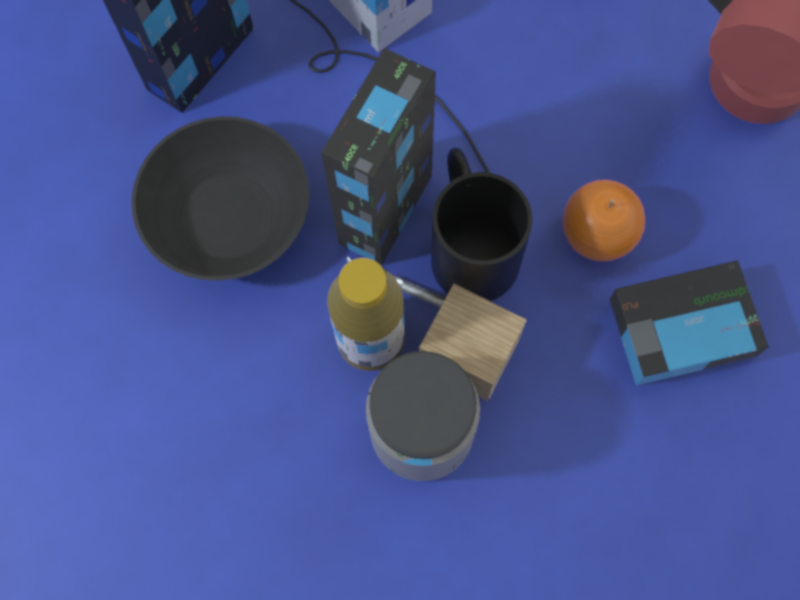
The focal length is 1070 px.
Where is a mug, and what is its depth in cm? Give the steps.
Position in the image: (478, 230)
Edge pixels: (464, 288), (493, 174)
Apparent size = √((493 − 464)² + (288 − 174)²) = 118 px
True size ≈ 8.5 cm
Distance from the camera = focal length × true size / apparent size = 1070 × 8.5 / 118 = 77.1 cm
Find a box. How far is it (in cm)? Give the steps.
Position in the image: (687, 322)
Edge pixels: (621, 338), (754, 306)
Apparent size = √((754 − 621)² + (338 − 306)²) = 137 px
True size ≈ 9.9 cm
Distance from the camera = focal length × true size / apparent size = 1070 × 9.9 / 137 = 77.3 cm
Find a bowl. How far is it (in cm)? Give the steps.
Position in the image: (220, 198)
Edge pixels: (131, 198), (308, 198)
Apparent size = 308 − 131 = 177 px
True size ≈ 13.2 cm
Distance from the camera = focal length × true size / apparent size = 1070 × 13.2 / 177 = 79.8 cm
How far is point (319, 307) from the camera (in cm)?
81.6
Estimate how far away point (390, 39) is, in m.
0.878
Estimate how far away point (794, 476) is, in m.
0.773
